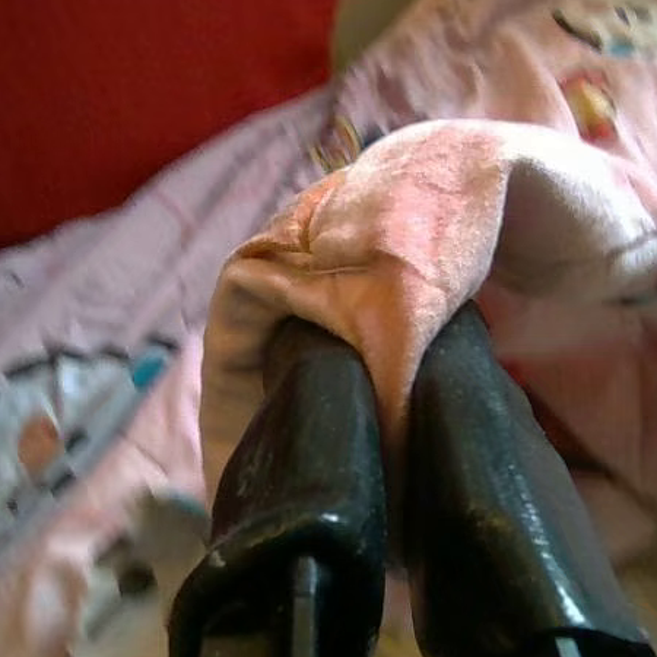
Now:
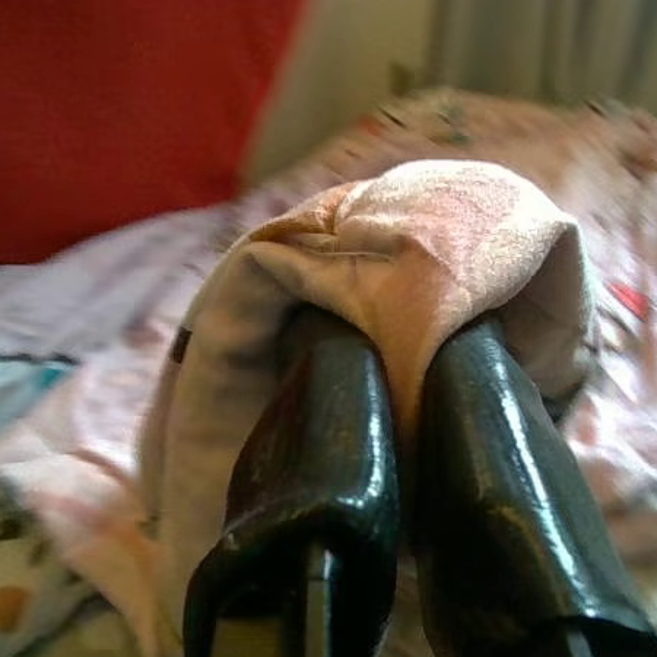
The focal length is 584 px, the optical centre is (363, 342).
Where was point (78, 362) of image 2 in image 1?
[174, 347]
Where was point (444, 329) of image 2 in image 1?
moved
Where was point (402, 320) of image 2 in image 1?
moved
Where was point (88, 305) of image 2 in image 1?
[175, 265]
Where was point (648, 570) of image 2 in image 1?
out of view
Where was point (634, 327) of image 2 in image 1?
out of view
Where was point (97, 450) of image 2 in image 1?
hidden
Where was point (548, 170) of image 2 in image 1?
out of view
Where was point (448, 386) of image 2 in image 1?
on the gripper
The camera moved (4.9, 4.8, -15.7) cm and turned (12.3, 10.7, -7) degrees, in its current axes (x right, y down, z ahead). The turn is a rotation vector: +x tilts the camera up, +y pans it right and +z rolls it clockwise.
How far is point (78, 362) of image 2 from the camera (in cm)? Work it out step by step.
In image 1: (174, 347)
Lens distortion: small
Corrected for the turn = (174, 347) rotated by (-12.3, -10.7, 7) degrees = (31, 447)
Parallax in y = 447 - 362 = 85 px
Pixels from centre = 447 - 342 = 105 px
Depth = (focal length × move down - pixels from centre × move ahead) / parallax = (584 × 4.8 - 105 × (-15.7)) / 85 = (2803.2 - (-1648.5)) / 85 = 4451.7 / 85 = 52.4 cm
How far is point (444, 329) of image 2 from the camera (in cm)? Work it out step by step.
In image 1: it moved, so can't triangulate
Estimated depth ≈ 7.0 cm
